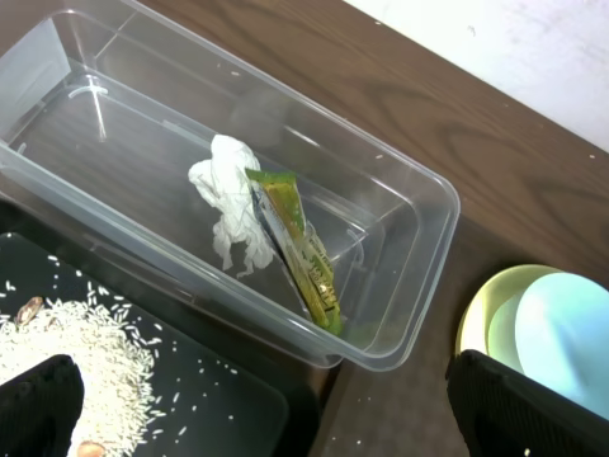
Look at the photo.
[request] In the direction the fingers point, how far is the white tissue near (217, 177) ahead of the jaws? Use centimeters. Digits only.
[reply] 22.6
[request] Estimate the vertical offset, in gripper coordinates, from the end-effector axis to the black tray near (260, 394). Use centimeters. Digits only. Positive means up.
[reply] -16.6
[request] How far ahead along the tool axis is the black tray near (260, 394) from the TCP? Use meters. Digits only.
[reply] 0.144
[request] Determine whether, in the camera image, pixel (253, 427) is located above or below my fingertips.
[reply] below
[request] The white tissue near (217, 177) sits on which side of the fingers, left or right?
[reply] left
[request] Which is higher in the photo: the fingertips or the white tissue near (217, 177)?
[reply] the white tissue near (217, 177)
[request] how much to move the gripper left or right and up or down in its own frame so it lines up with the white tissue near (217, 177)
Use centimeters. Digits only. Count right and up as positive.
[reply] -3.3, -3.0
